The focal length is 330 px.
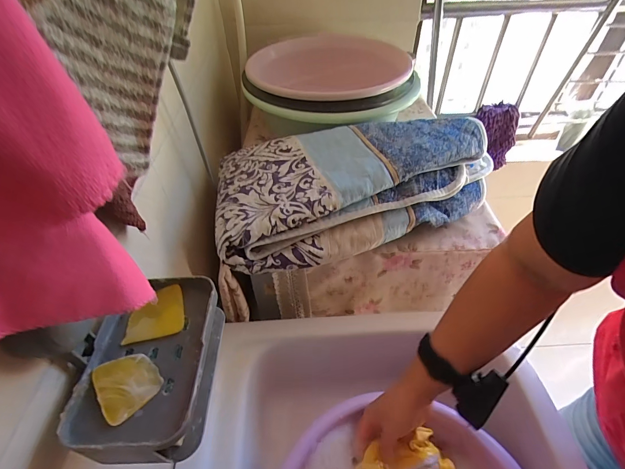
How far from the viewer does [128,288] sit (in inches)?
7.83

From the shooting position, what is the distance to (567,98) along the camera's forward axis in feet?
3.347

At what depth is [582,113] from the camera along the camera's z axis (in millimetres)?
1025

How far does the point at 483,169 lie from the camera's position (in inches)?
22.40

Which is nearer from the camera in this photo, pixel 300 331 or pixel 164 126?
pixel 164 126

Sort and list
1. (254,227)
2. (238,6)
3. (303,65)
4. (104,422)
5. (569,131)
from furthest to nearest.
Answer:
(569,131), (303,65), (238,6), (254,227), (104,422)

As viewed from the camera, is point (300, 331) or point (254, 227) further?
point (300, 331)

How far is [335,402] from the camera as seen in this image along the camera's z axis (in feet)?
2.050

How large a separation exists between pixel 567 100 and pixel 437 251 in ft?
2.919

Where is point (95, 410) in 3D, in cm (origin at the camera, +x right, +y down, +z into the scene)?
(-15.3, 12.4, 23.3)

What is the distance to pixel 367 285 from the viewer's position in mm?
572

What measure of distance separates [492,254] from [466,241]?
0.167 m

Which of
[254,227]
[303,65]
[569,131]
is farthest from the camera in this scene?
[569,131]

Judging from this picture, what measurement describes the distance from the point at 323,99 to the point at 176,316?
455 millimetres

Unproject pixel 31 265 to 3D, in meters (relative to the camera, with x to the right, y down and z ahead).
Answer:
(-0.129, 0.014, 0.153)

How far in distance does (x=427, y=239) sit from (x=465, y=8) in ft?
2.392

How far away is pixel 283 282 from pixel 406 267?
8.04 inches

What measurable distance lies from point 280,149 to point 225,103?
0.405m

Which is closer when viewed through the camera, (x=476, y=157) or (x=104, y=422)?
(x=104, y=422)

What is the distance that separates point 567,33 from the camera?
895 millimetres

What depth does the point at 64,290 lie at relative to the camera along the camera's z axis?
171mm

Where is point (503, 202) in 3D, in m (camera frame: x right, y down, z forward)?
(0.653, -0.109, 1.136)

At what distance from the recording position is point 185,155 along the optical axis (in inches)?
19.89
